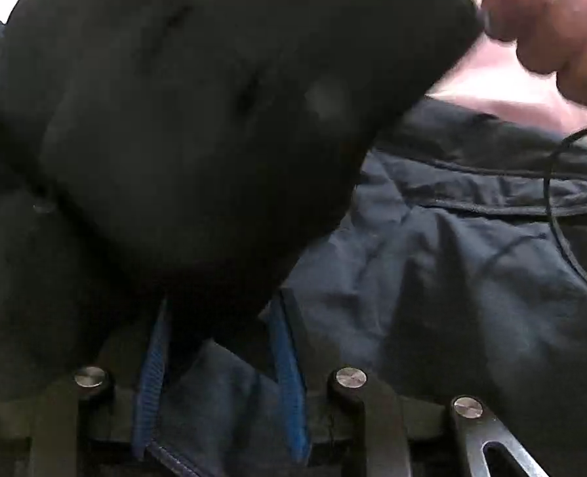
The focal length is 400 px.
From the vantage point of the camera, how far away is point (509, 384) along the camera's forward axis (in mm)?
122

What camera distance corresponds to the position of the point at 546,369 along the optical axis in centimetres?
11.8

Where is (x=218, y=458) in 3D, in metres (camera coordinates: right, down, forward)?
(-0.023, 0.080, 0.130)

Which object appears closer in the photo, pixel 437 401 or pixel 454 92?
pixel 437 401

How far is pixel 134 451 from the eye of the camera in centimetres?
6.5

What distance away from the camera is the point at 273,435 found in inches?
5.36

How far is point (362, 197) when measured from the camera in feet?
0.67

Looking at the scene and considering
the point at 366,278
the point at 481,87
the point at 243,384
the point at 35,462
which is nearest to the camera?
the point at 35,462

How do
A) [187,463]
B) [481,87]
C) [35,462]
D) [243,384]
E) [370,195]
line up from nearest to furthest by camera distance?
[35,462] < [187,463] < [243,384] < [370,195] < [481,87]

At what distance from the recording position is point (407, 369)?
14.3 centimetres

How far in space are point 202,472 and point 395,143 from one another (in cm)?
20.5

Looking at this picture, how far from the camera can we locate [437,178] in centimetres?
21.7

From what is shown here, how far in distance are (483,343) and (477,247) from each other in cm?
4.6

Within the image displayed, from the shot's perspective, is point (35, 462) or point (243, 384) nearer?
point (35, 462)

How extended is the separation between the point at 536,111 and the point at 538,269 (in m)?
0.17

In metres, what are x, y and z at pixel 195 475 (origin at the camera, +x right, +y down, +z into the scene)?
(-0.030, 0.086, 0.124)

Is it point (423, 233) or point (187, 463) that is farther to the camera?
point (423, 233)

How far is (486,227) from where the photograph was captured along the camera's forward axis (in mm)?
177

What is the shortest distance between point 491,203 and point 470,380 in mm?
101

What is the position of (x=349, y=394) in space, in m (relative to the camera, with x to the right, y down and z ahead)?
(0.012, 0.032, 0.078)

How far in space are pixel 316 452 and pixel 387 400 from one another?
17mm

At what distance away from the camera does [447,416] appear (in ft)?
0.24
